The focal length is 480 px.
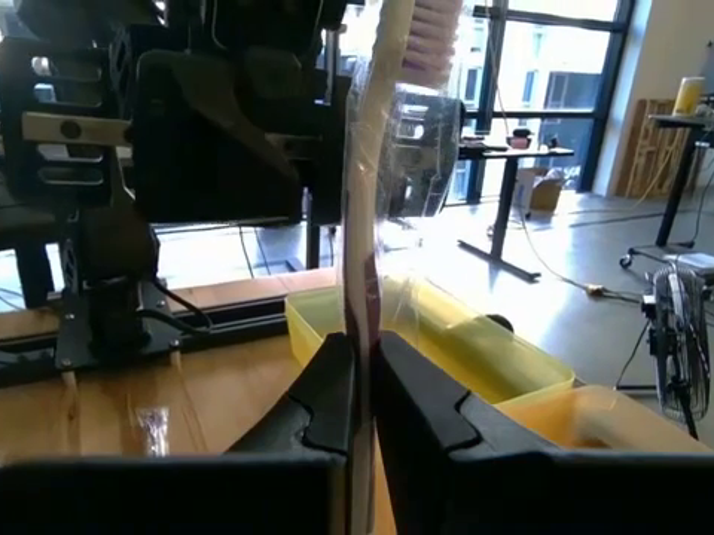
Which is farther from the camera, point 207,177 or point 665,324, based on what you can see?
point 665,324

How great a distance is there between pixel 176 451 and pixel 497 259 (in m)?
3.138

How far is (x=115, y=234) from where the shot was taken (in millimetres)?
457

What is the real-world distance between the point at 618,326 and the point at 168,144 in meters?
2.748

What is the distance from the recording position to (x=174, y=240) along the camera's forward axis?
3314mm

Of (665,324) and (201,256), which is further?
(201,256)

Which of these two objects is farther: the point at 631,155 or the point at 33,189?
the point at 631,155

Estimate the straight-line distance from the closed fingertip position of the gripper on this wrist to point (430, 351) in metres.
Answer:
0.479

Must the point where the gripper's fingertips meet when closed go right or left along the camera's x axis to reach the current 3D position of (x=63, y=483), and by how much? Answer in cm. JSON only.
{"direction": "left", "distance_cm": 2.4}

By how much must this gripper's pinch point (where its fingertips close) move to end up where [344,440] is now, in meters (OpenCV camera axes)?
(-0.004, 0.004, -0.048)

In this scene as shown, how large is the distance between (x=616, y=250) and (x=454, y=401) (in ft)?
13.327

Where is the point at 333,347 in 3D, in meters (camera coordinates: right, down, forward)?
(-0.005, 0.016, 0.096)

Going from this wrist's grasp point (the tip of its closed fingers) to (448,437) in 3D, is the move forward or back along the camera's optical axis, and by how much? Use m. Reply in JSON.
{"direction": "back", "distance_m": 0.048}

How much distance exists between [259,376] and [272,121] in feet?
1.184

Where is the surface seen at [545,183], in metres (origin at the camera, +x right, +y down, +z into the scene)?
(1.708, -0.768, 4.527)

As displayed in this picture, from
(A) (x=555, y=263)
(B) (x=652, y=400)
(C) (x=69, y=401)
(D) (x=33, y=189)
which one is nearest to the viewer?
(D) (x=33, y=189)

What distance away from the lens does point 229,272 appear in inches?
111.39

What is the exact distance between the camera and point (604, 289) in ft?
9.625

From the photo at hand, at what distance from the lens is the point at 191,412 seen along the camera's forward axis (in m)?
0.443

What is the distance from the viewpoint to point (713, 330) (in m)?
2.615

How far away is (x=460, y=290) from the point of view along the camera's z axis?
2.858m

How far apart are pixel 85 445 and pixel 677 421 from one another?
1873 mm

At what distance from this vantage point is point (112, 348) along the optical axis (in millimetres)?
494

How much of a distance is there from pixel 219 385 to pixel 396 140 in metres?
0.442

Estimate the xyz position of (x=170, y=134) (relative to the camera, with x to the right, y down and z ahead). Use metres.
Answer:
(-0.064, -0.046, 0.160)

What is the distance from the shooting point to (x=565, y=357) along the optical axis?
2206 mm

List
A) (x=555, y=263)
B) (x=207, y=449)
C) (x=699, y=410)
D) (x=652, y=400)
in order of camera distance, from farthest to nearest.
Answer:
(x=555, y=263) → (x=652, y=400) → (x=699, y=410) → (x=207, y=449)
